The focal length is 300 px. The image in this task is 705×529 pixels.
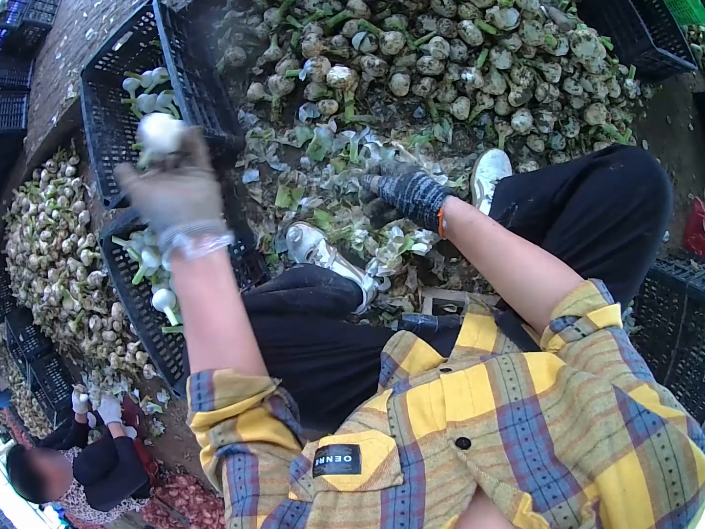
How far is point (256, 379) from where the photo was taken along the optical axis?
257mm

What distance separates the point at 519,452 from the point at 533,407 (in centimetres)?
4.1

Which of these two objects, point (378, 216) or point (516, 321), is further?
point (378, 216)

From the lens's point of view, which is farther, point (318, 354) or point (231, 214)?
point (231, 214)

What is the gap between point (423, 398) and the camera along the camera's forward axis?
248mm

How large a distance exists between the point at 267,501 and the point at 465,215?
0.336m

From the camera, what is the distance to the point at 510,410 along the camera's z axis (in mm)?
192

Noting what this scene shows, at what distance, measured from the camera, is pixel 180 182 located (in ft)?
0.801

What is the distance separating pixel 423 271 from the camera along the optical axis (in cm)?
70.0

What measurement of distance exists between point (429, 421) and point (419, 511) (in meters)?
0.080

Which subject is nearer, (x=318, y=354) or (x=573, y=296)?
(x=573, y=296)

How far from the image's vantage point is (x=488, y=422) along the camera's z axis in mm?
192

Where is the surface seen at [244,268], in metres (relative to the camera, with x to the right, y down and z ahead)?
(-0.241, 0.008, 0.640)

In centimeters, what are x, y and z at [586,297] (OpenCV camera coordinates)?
(22.9, 3.2, 22.8)

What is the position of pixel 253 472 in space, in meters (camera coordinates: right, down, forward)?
(-0.084, 0.176, 0.201)

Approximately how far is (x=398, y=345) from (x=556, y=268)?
0.717ft

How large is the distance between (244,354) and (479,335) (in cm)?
26.7

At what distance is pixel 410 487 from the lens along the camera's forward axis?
17.7 cm

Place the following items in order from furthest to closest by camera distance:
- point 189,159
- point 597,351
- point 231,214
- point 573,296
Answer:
point 231,214, point 189,159, point 573,296, point 597,351

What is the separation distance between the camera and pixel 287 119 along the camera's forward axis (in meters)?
0.632

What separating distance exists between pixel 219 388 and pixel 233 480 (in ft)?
0.285

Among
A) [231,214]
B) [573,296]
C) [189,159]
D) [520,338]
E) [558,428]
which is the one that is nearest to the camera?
[558,428]

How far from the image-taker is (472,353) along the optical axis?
324 millimetres
